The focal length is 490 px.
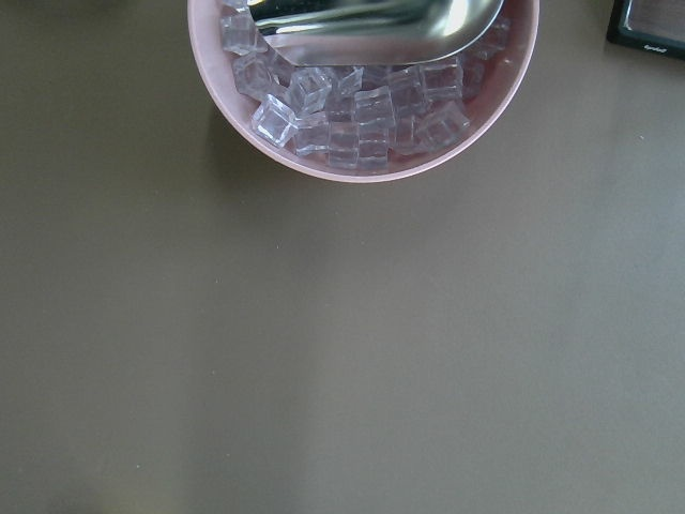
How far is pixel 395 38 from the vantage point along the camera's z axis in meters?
0.31

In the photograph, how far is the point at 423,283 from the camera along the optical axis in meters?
0.38

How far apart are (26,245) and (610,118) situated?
0.46 m

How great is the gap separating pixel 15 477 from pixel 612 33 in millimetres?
572

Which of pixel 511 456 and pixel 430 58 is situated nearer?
pixel 430 58

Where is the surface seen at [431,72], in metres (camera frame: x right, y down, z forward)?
(0.058, -0.120, 0.325)

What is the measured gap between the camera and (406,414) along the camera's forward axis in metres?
0.38

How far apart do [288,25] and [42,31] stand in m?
0.21

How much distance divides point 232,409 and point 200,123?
222 millimetres

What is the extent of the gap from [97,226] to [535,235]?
0.34 metres

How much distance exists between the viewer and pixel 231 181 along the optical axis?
38.1 centimetres

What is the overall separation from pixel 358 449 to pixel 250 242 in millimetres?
179

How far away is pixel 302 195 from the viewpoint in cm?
37.9

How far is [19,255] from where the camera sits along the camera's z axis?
385 mm

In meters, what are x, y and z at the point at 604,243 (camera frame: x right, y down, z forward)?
(0.197, -0.009, 0.374)

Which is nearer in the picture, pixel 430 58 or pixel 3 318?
pixel 430 58

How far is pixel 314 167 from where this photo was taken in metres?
0.30

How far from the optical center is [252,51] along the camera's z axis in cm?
31.1

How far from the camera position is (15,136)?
384 millimetres

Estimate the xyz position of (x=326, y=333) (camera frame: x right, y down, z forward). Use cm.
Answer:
(-1.3, 6.0, 38.0)
